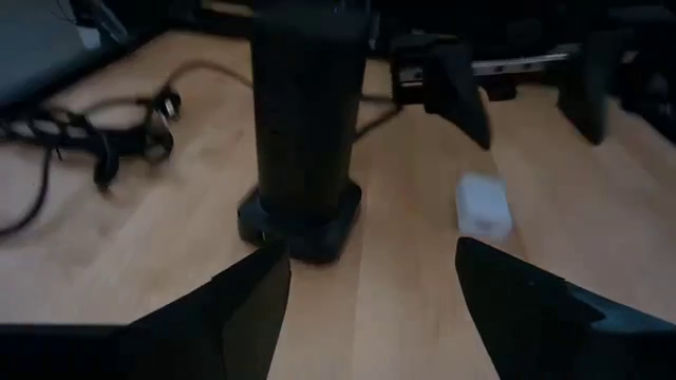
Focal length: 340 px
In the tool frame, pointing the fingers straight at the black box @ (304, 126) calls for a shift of 3 cm left and 3 cm up.
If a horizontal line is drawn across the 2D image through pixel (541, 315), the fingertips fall above it.
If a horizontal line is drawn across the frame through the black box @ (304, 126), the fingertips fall below it.
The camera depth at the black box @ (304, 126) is 18 cm.
